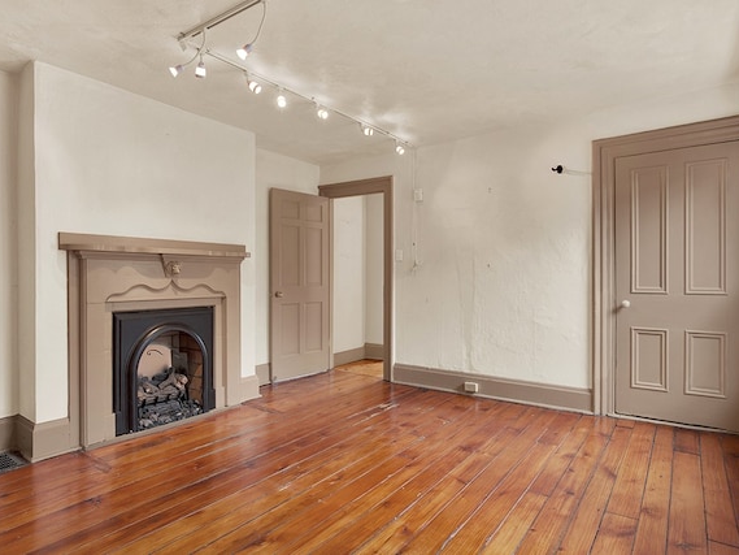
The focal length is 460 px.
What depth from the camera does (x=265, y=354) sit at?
4948mm

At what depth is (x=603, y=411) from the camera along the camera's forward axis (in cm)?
387

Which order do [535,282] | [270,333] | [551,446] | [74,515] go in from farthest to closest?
[270,333], [535,282], [551,446], [74,515]

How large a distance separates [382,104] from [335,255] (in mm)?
2692

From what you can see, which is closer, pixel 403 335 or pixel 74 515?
pixel 74 515

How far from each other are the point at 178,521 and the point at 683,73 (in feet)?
13.5

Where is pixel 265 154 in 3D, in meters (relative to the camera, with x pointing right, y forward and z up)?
(-1.14, 4.95, 1.35)

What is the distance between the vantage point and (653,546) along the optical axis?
6.68ft

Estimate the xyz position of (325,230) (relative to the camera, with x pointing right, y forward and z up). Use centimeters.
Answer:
(-54, 556, 57)

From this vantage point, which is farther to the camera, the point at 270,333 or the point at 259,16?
the point at 270,333

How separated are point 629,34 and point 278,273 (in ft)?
12.2

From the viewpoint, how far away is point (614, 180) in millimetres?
3815

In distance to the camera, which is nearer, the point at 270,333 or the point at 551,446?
the point at 551,446

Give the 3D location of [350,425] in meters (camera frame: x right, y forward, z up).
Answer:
(-0.16, 3.60, -1.17)

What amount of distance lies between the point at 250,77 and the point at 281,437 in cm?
255

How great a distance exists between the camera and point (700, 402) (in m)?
3.50

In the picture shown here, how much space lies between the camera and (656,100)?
3614 mm

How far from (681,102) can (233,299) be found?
3970 mm

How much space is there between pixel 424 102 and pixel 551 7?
1.38 m

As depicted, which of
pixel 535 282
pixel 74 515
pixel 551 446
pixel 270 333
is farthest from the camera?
pixel 270 333

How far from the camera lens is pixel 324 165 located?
5.59 metres

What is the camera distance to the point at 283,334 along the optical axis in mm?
5084

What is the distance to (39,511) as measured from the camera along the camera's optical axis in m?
2.26
